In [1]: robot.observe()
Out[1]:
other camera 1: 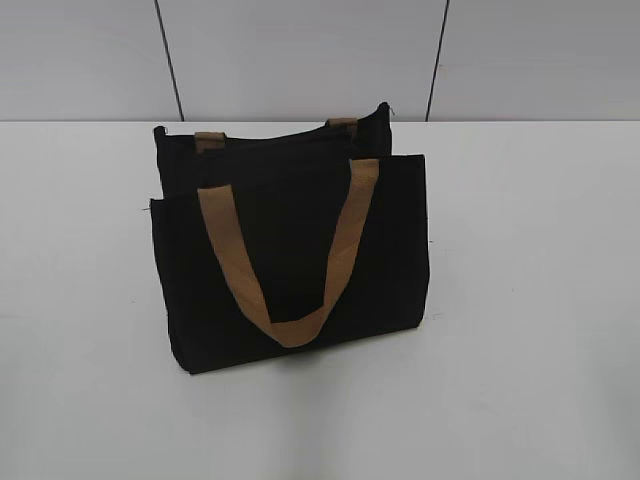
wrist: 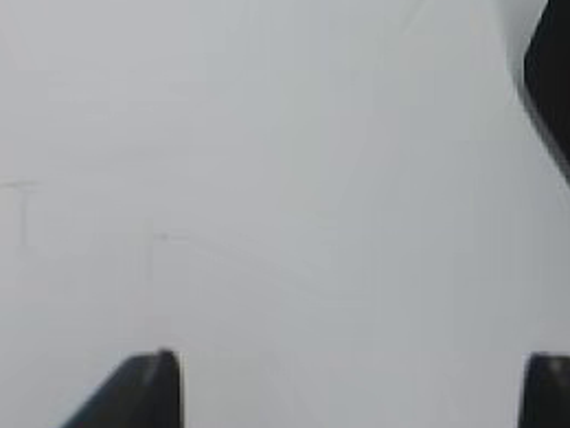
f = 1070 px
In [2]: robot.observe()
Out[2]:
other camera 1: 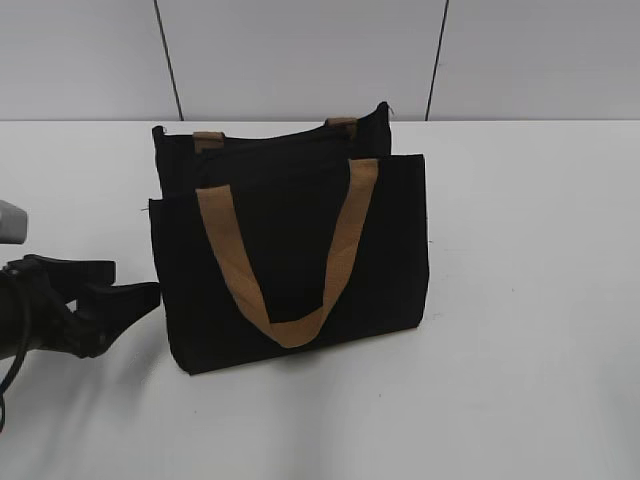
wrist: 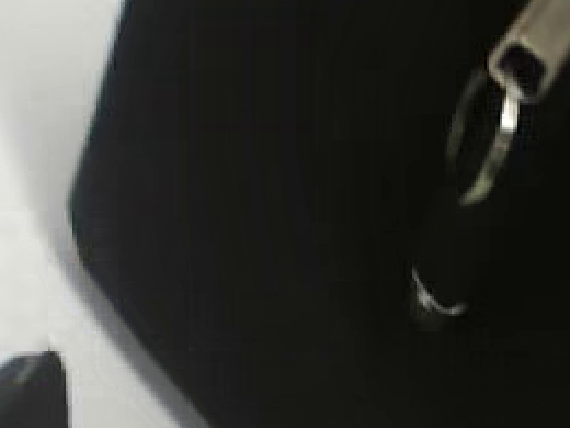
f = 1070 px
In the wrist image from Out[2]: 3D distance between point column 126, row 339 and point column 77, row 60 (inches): 3.4
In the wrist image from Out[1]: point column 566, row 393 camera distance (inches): 4.2
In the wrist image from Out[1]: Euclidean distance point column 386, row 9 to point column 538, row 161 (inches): 4.8
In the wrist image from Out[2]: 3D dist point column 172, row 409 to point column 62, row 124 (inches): 3.3
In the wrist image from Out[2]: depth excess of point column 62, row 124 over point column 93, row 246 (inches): 1.5
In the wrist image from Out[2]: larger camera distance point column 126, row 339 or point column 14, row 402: point column 126, row 339
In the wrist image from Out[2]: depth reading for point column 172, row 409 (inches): 8.6
